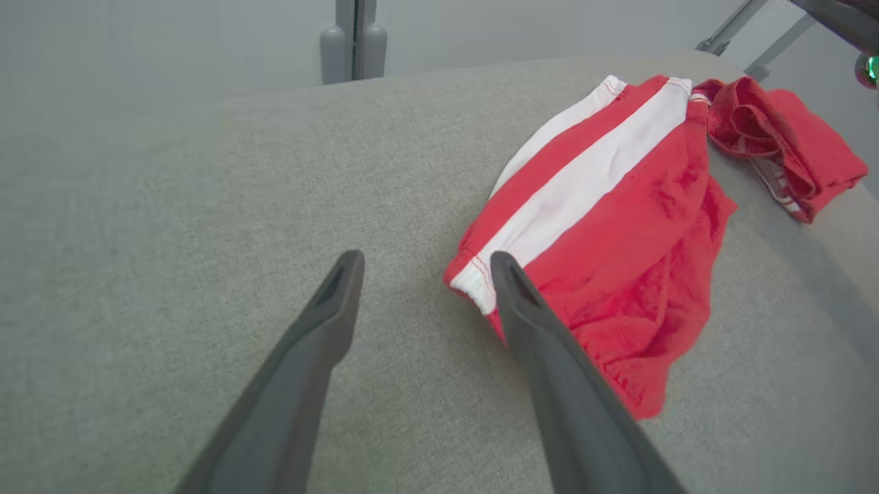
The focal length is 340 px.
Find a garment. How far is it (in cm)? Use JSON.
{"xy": [608, 210], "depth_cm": 22.6}
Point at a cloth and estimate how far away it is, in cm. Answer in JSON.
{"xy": [767, 131], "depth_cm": 31.2}
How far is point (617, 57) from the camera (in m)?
0.435
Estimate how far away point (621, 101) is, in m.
0.307
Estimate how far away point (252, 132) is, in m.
0.242
